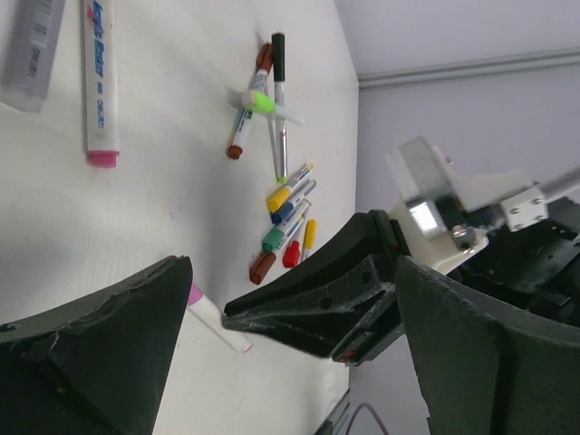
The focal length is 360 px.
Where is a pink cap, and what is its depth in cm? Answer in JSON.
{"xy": [101, 159], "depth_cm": 16.0}
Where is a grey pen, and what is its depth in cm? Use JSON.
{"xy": [281, 156], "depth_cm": 36.0}
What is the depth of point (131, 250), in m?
0.184
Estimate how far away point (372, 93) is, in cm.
88.5
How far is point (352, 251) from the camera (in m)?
0.221
